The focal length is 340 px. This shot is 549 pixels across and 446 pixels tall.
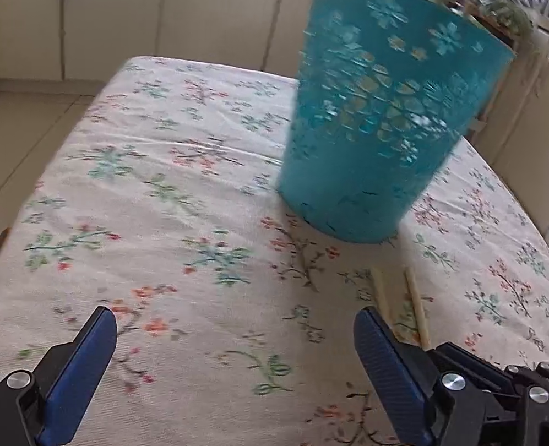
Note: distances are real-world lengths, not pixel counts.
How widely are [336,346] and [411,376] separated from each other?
0.293ft

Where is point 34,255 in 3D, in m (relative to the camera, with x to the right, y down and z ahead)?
(-0.126, 0.018, 0.146)

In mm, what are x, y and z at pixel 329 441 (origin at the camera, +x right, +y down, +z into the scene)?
(27, 95, 125)

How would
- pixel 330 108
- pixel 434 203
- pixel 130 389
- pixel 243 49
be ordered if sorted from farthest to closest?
1. pixel 243 49
2. pixel 434 203
3. pixel 330 108
4. pixel 130 389

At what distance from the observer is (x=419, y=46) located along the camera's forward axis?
13.1cm

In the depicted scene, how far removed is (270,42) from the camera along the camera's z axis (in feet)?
3.277

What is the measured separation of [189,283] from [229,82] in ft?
0.908

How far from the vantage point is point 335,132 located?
183mm

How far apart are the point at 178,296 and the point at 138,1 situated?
108.7 cm

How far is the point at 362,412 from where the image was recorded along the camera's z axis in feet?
0.457

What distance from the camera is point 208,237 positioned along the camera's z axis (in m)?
0.195

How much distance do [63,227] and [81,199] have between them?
0.086 feet

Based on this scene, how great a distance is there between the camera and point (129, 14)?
88.0 cm

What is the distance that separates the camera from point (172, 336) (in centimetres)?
14.4

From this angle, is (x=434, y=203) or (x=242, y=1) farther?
(x=242, y=1)

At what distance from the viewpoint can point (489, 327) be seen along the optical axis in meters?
0.200

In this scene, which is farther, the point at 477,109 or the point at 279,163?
the point at 279,163

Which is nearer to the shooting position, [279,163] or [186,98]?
[279,163]

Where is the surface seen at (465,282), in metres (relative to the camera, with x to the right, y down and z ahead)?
(0.148, 0.045, 0.229)

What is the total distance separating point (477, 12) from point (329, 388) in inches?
41.72

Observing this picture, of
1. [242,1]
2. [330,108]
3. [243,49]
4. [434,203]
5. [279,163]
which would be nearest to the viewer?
[330,108]

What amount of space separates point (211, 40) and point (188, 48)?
0.081 meters

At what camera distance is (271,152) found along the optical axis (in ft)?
0.925
